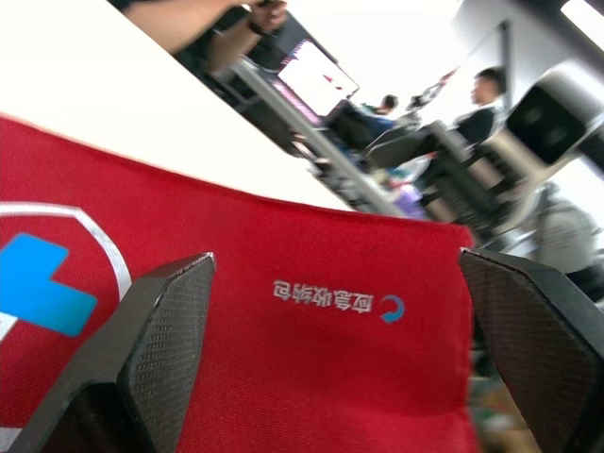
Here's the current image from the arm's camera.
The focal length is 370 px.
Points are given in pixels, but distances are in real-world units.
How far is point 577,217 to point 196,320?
33.4 centimeters.
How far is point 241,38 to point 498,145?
102.6 centimeters.
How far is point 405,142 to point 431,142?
1.8 centimeters.
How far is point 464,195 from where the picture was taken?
22.9 centimeters.
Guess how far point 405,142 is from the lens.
23.6 centimeters.
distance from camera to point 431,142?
23.9 centimeters.
